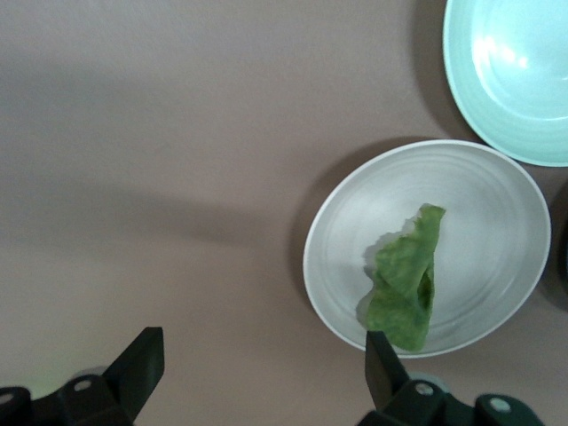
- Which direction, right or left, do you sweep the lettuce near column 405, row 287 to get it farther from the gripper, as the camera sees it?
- right
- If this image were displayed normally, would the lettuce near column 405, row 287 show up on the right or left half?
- right
